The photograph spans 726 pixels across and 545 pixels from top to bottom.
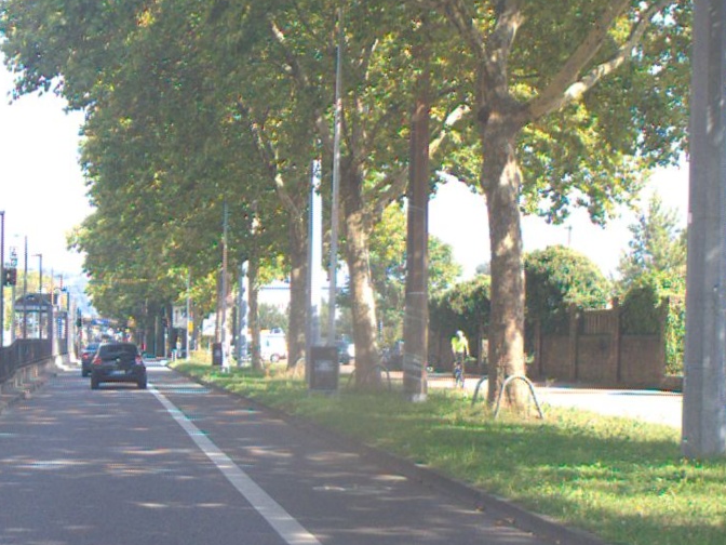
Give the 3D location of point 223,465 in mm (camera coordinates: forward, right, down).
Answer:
(20507, -1644, 2173)

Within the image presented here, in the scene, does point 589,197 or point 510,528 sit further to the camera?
point 589,197

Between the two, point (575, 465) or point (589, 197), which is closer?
point (575, 465)

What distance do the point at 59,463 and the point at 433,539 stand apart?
9206 millimetres

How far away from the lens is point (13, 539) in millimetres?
13309

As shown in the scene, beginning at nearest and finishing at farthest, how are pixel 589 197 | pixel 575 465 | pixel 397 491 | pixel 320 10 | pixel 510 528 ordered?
1. pixel 510 528
2. pixel 397 491
3. pixel 575 465
4. pixel 320 10
5. pixel 589 197

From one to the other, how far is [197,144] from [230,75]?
2300 millimetres

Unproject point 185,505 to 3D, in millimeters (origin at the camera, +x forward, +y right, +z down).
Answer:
(15960, -1636, 2040)

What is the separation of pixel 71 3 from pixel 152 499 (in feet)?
40.5

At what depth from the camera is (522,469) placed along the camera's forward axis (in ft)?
59.8

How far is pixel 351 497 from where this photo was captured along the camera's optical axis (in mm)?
16693

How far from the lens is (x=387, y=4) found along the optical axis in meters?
34.1

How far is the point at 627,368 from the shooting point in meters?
53.0

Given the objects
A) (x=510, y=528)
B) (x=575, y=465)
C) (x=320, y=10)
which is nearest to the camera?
(x=510, y=528)

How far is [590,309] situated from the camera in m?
57.6

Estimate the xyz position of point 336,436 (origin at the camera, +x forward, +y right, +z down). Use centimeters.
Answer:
(2592, -40, 231)

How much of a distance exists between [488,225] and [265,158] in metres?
28.7

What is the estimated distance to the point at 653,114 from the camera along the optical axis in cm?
3872

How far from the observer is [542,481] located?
16.2m

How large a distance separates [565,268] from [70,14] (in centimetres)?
3679

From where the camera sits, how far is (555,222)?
195 feet

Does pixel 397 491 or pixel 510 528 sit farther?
pixel 397 491

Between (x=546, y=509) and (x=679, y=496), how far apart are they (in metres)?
1.48
